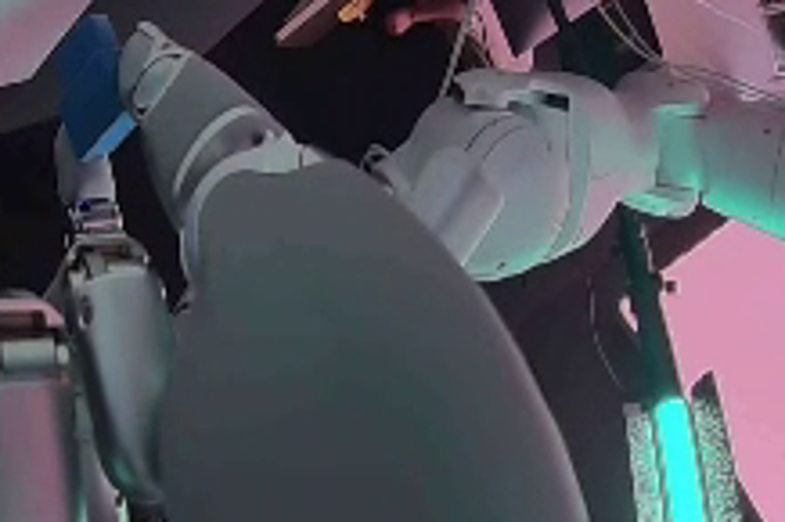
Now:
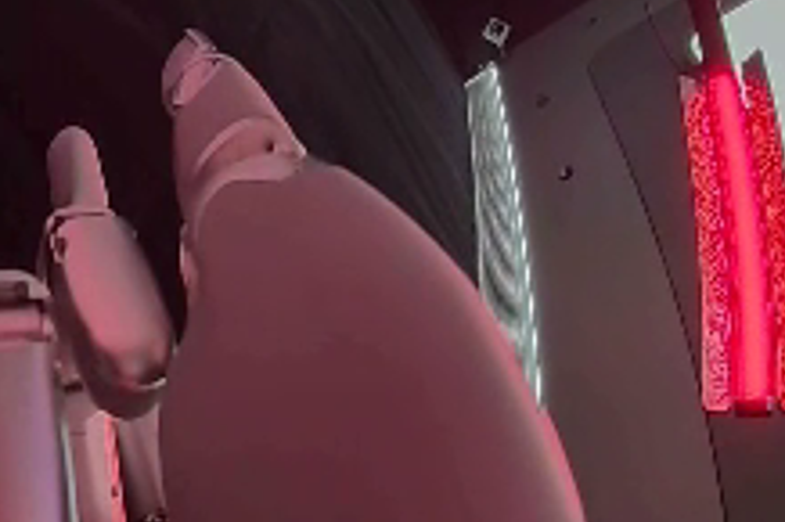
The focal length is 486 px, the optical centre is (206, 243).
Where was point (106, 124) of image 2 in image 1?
out of view
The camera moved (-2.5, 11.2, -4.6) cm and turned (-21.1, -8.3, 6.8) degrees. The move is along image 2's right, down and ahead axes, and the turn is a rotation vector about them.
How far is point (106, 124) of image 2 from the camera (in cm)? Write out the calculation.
In image 1: out of view, so can't triangulate
Estimated depth ≈ 58.5 cm
